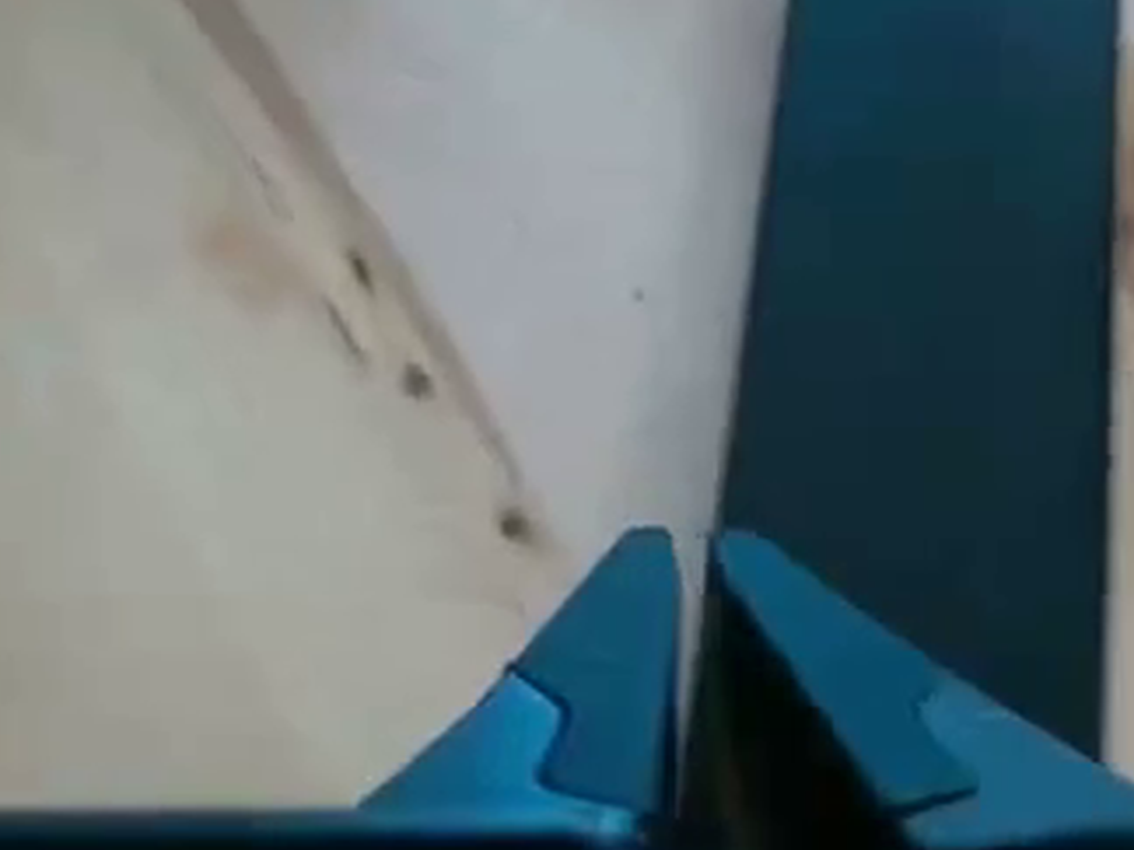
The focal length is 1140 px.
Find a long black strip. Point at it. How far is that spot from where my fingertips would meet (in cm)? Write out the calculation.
Where the fingertips would meet: pixel (696, 580), depth ≈ 10.9 cm
Long black strip: pixel (918, 449), depth ≈ 15.3 cm
Ahead = object depth - fingertip depth = 15.3 - 10.9 = 4.4 cm
Right of the fingertips ≈ 3.4 cm
Down from the fingertips ≈ -1.0 cm
Straight-line distance = sqrt(ahead^2 + right^2 + down^2) = sqrt(4.4^2 + 3.4^2 + (-1.0)^2) = 5.6 cm
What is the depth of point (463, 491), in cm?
16.2
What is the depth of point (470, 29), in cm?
19.1
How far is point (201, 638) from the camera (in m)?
0.16
